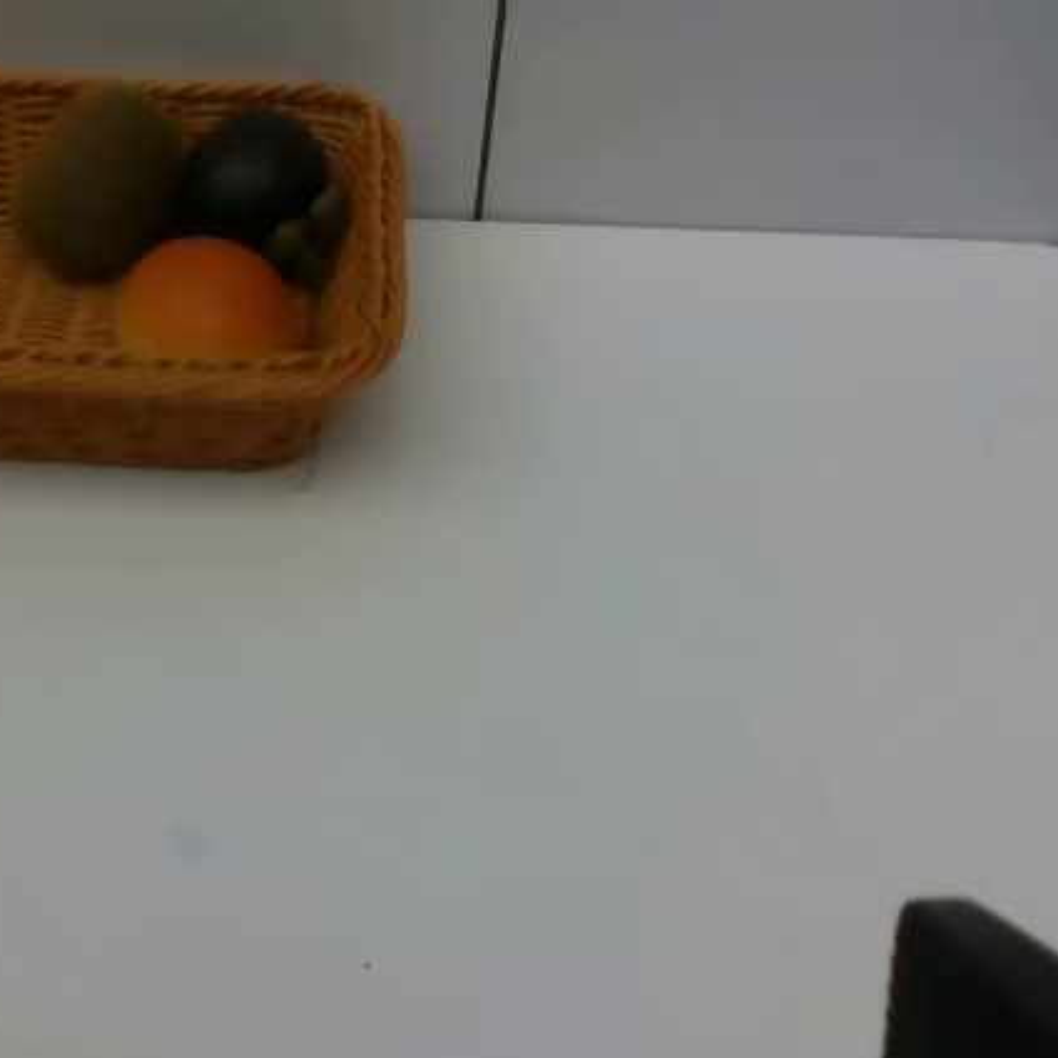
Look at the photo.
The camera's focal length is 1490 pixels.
the kiwi at (90,205) camera depth (meters) ... 0.656
gripper opening for the kiwi at (90,205) (meters) ... 0.084
